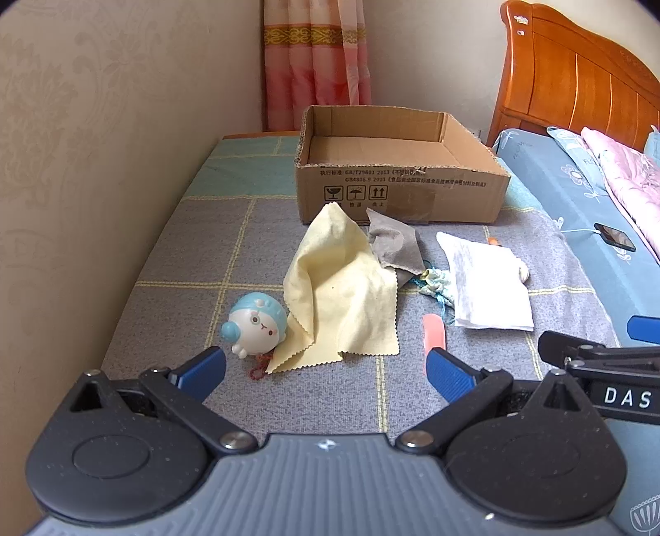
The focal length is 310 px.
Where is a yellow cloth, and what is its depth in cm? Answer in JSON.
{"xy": [340, 296], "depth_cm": 26.7}
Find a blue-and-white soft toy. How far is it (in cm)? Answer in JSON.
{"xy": [255, 328], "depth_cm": 21.8}
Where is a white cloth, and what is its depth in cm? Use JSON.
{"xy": [491, 295], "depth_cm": 26.2}
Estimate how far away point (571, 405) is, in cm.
6.6
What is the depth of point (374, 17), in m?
0.891
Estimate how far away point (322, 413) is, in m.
0.213
